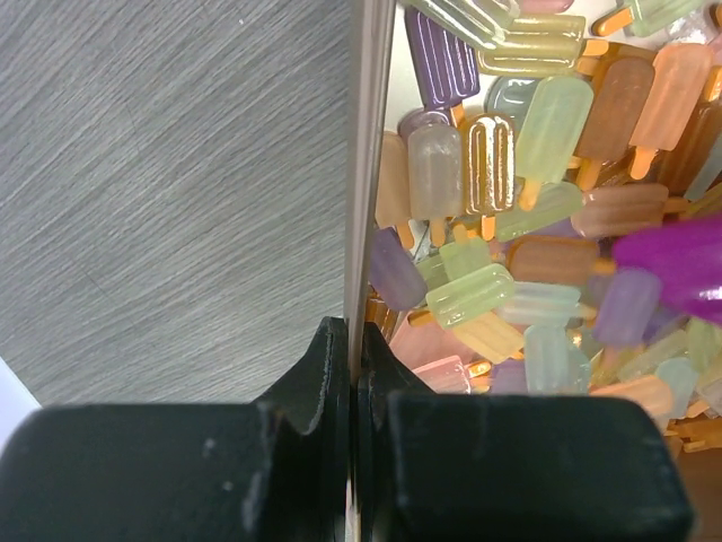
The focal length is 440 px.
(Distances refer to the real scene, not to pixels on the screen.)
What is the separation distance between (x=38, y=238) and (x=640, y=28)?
30.5cm

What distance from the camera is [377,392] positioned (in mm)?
83

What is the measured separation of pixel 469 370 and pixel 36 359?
291 millimetres

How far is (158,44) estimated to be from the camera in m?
0.201

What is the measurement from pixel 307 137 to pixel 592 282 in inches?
5.21

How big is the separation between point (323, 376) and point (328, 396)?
0.011 m

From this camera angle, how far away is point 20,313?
0.284 meters

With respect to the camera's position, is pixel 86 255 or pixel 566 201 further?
pixel 86 255

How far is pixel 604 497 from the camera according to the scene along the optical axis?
2.9 cm

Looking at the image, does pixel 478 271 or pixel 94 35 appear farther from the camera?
pixel 94 35

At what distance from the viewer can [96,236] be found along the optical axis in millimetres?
248

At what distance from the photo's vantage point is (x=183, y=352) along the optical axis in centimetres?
26.4

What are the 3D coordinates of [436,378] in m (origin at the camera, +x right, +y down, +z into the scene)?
(0.029, 0.042, 0.176)

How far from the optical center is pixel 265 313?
0.240 meters

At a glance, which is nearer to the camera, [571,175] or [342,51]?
[571,175]

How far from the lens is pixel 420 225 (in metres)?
0.150

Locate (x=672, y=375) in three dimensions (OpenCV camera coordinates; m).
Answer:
(0.115, 0.038, 0.162)

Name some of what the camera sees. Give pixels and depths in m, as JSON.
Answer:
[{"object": "candies", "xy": [496, 147], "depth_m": 0.136}]
